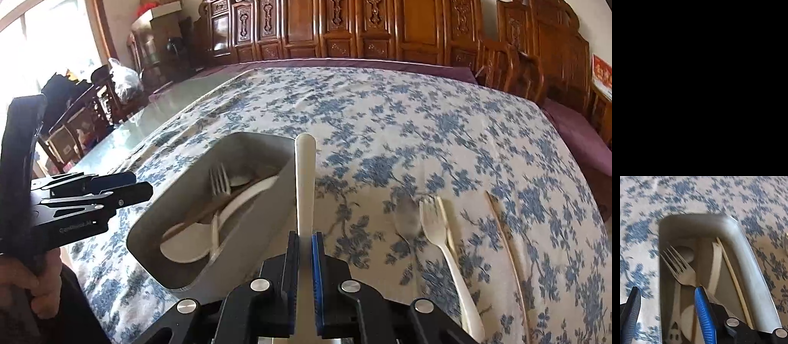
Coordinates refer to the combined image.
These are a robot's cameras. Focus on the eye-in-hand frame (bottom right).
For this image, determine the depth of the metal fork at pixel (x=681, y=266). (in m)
Somewhere near 0.230 m.

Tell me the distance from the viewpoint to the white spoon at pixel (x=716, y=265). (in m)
Close to 0.232 m.

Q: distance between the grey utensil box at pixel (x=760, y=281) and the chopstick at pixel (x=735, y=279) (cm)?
About 5.6 cm apart.

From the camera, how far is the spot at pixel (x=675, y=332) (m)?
Approximately 0.186 m.

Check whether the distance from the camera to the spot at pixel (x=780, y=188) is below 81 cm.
yes

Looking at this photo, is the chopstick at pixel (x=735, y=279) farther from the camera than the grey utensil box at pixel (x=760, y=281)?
yes

